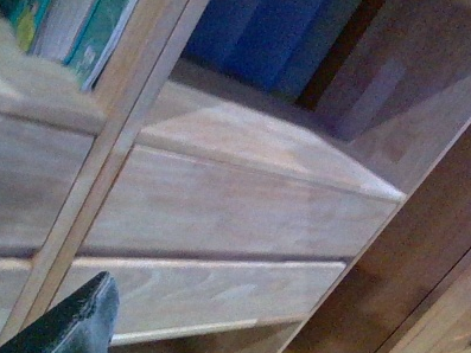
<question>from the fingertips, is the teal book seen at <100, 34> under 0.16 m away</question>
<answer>no</answer>
